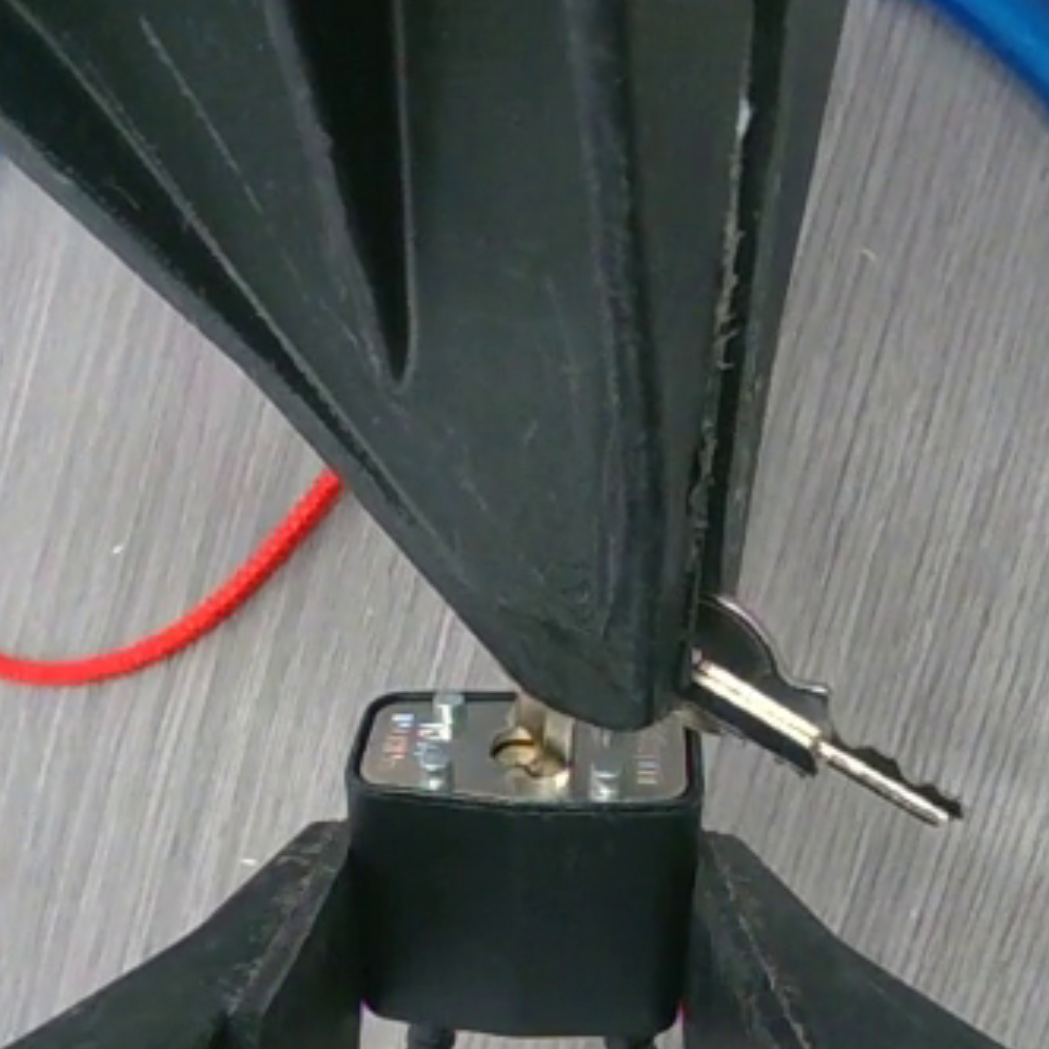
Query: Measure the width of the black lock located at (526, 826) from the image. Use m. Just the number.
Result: 0.033
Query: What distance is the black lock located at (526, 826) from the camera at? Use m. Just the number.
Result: 0.124
